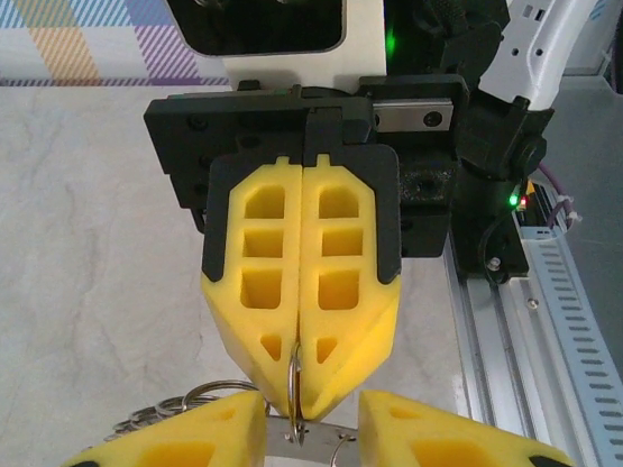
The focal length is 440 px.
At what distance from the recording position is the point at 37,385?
380 mm

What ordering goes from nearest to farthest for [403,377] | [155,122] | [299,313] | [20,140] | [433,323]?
[299,313], [155,122], [403,377], [433,323], [20,140]

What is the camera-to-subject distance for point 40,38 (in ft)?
2.361

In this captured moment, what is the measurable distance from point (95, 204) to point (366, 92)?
0.480 metres

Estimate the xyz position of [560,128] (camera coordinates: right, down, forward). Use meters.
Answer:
(0.335, -0.141, 0.595)

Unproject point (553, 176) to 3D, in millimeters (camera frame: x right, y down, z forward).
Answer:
(285, -67, 519)

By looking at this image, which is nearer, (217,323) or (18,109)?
(217,323)

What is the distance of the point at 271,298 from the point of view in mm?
113

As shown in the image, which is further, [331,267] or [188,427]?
[331,267]

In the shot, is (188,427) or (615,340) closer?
(188,427)

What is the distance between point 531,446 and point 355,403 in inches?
12.40

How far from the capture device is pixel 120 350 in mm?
401

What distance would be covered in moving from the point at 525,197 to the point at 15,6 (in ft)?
2.606

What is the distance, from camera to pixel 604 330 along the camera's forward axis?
397 mm

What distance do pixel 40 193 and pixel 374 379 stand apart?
18.39 inches

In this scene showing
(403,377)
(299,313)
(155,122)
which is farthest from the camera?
(403,377)

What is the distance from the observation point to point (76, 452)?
0.341 m

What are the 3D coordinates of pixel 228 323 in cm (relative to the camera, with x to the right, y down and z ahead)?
(-2.0, 2.2, 10.5)

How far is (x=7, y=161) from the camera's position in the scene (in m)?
0.598

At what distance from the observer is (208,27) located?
0.114 meters

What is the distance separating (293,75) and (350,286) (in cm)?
7.8

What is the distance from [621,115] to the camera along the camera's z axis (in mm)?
609

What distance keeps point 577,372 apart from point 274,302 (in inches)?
14.38
